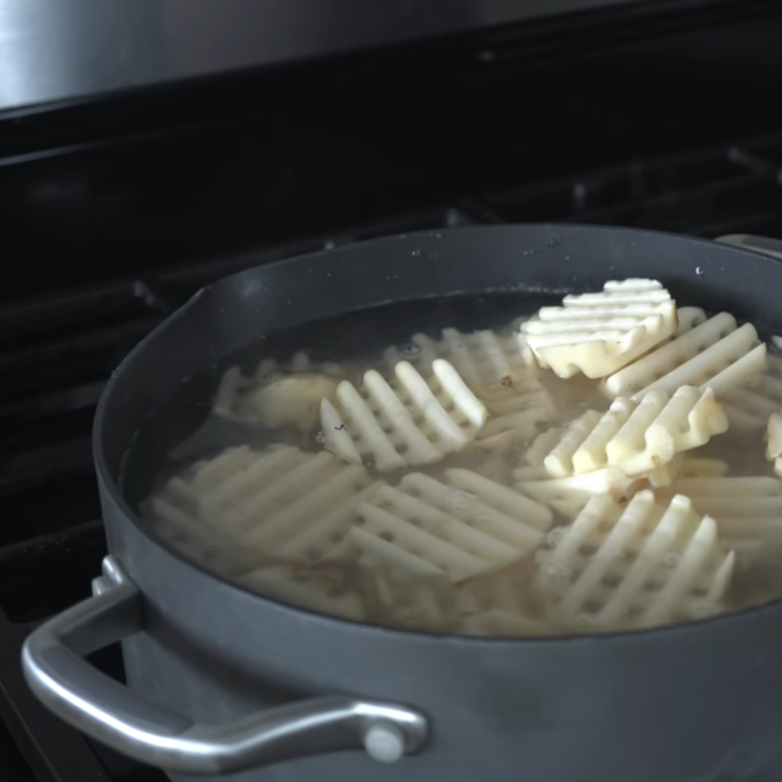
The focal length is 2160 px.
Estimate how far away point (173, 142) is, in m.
0.911
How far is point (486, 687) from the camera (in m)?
0.544
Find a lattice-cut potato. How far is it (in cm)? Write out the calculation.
Location: (264, 503)
Endpoints: (146, 509), (381, 482)
Apparent span = sqrt((381 - 146)^2 + (509 - 482)^2) = 237 px
Physical span ≈ 7.3 cm
Depth = focal length * physical span / apparent span = 2160 * 7.3 / 237 = 66.5 cm
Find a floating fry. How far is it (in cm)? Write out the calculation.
Location: (401, 416)
Endpoints: (323, 428), (485, 407)
Apparent span = sqrt((485 - 323)^2 + (428 - 407)^2) = 163 px
Physical span ≈ 5.4 cm
Depth = focal length * physical span / apparent span = 2160 * 5.4 / 163 = 71.6 cm
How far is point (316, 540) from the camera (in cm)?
64.7
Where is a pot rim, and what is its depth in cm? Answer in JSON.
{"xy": [502, 641], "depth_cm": 53.7}
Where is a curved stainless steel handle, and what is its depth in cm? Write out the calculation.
Location: (177, 730)
Endpoints: (23, 652), (412, 753)
Apparent span = sqrt((412 - 23)^2 + (753 - 652)^2) = 402 px
Physical span ≈ 10.2 cm
Depth = focal length * physical span / apparent span = 2160 * 10.2 / 402 = 54.8 cm
